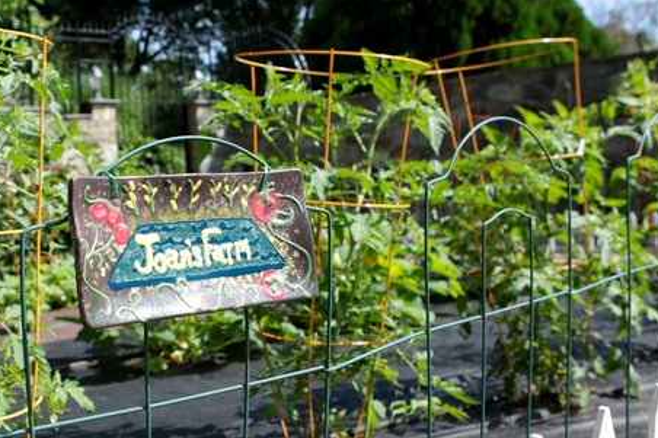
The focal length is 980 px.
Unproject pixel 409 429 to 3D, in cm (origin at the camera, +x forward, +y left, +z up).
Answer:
(357, -30, -77)

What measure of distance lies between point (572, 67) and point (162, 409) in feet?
20.1

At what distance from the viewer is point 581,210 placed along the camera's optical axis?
632cm

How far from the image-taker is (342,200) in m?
2.98

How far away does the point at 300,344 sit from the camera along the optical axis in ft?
10.2

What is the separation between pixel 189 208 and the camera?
1.68 meters

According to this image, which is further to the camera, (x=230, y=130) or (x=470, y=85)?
(x=230, y=130)

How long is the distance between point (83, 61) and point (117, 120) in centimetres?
123

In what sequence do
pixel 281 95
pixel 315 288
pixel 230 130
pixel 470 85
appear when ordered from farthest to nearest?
1. pixel 230 130
2. pixel 470 85
3. pixel 281 95
4. pixel 315 288

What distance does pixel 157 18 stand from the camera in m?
19.6

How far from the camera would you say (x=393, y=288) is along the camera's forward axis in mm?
3235

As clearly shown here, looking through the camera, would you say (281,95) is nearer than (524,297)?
Yes

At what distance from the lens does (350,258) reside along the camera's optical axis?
2979mm

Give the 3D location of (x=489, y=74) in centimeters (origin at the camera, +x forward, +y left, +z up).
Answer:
(951, -154, 138)

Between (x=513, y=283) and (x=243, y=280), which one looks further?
(x=513, y=283)

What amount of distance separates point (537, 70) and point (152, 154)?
4.48m

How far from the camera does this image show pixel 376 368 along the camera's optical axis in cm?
299

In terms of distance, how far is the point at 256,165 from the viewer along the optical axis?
2479 mm

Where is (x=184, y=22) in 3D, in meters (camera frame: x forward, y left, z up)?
(19.91, 2.95, 3.99)

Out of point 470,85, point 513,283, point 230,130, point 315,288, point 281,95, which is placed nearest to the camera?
point 315,288

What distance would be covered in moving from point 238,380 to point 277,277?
8.77ft

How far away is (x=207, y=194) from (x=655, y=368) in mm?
3489

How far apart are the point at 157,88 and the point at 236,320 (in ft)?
31.6
